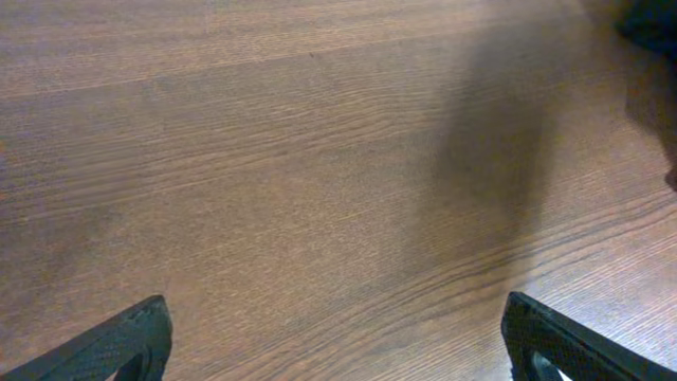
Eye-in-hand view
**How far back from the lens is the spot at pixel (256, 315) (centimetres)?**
24.2 centimetres, roughly.

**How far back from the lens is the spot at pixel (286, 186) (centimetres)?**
28.2 centimetres, roughly.

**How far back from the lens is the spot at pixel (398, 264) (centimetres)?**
27.8 centimetres, roughly.

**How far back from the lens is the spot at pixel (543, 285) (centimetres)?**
29.9 centimetres, roughly.

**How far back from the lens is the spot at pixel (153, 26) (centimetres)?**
30.9 centimetres, roughly.

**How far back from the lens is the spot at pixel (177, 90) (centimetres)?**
29.1 centimetres, roughly.

